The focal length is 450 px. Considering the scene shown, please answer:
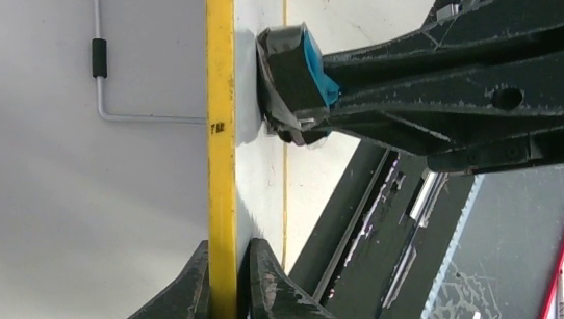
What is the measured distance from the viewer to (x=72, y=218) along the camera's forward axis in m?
0.288

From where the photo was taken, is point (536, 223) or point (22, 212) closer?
point (22, 212)

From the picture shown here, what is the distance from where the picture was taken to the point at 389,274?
0.446 m

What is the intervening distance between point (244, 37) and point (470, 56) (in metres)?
0.089

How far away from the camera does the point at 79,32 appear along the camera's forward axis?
30.8 cm

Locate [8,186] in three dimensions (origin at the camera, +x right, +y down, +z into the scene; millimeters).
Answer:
(-174, 17, 269)

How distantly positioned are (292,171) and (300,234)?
0.180 ft

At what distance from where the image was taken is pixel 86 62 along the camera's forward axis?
30.8 centimetres

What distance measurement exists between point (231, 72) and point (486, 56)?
10.4 centimetres

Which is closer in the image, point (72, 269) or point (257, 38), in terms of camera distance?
point (257, 38)

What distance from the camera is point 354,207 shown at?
1.454 ft

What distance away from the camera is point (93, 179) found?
0.300 m

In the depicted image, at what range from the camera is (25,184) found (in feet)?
0.901

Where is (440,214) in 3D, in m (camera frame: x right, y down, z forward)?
(0.170, 0.060, 0.500)

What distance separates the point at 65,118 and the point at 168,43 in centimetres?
10.0

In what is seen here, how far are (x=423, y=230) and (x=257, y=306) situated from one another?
42.2cm

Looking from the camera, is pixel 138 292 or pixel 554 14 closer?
pixel 554 14

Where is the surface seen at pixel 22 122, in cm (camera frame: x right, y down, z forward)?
(-16.9, -2.5, 27.9)

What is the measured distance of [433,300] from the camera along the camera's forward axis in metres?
0.477

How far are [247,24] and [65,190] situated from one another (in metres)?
0.222

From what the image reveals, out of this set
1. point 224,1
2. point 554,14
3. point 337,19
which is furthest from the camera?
point 337,19

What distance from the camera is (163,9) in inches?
13.69

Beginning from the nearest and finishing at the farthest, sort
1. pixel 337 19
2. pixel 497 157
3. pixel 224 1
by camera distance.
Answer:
pixel 224 1, pixel 497 157, pixel 337 19
